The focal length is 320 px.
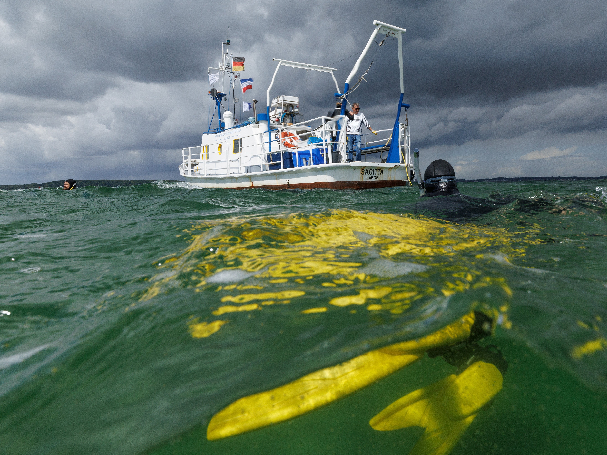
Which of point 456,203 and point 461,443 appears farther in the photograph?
point 456,203

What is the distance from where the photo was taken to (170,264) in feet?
9.54

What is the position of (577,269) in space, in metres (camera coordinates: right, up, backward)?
(2.06, -0.31, -2.21)

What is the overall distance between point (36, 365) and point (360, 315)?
1.56 m

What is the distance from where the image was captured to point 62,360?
1.71 metres

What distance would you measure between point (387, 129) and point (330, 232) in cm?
1240

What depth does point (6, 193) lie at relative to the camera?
16.5m

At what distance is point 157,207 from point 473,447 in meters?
8.11

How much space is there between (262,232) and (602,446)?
2.84 meters

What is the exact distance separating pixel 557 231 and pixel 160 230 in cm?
486

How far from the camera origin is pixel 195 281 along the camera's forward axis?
7.65 feet

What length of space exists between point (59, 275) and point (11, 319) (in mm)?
820

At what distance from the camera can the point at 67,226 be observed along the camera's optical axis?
583cm

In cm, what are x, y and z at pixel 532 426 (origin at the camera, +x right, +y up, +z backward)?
(91, -79, -120)

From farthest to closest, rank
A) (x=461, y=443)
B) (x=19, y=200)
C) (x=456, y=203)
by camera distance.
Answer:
(x=19, y=200)
(x=456, y=203)
(x=461, y=443)

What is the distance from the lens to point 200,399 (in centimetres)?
135

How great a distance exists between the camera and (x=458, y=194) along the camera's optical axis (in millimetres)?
5801

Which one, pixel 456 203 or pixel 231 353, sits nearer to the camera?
pixel 231 353

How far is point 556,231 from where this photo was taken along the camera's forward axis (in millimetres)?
3440

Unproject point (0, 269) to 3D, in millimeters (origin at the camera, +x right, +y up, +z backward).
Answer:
(-2738, -374, -3348)

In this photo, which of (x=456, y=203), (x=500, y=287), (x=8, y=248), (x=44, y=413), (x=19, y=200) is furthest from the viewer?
(x=19, y=200)

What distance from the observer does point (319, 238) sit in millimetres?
3176

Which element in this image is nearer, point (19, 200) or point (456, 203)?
point (456, 203)
